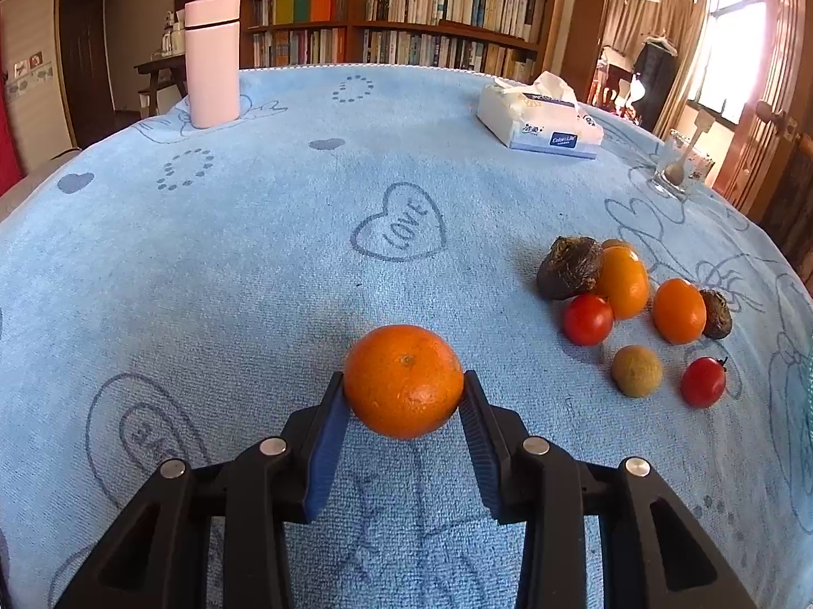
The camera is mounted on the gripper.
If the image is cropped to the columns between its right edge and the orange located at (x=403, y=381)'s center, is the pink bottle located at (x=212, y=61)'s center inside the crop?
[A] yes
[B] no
B
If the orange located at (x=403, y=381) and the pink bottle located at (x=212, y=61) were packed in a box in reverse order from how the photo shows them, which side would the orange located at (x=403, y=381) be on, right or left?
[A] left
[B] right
A
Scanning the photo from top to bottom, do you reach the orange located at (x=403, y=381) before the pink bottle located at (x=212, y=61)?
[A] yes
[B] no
B
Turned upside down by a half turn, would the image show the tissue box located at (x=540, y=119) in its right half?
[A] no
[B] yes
A
